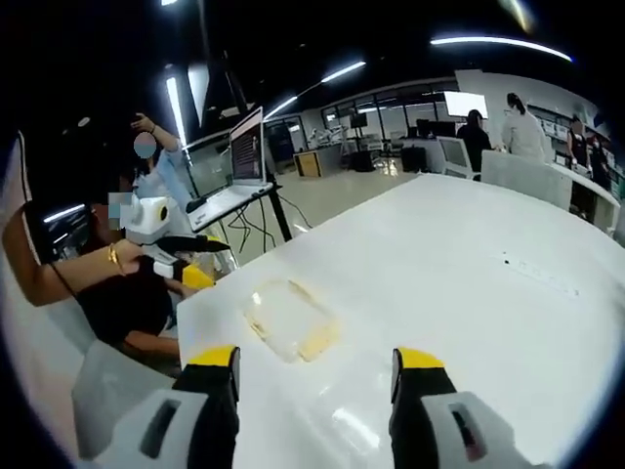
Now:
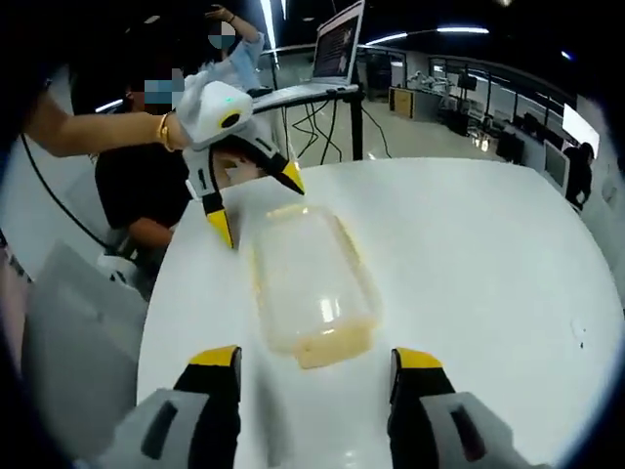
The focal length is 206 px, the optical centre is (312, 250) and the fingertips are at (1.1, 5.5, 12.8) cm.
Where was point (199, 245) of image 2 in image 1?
[204, 327]
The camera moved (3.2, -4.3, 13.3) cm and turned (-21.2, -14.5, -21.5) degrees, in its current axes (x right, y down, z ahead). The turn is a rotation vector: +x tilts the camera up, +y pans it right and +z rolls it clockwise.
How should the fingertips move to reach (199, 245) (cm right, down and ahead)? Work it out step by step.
Same point in image 1: (204, 327)
Lens distortion: too large to triangulate
Depth ≈ 26.1 cm
Right of the camera ≈ -16.0 cm
Down from the camera ≈ -0.6 cm
Offset = (right, down, depth) − fingertips = (-16.0, -0.6, 26.1) − (1.1, 5.5, 12.8) = (-17.1, -6.1, 13.3) cm
Would closing now pinch that exact spot? no
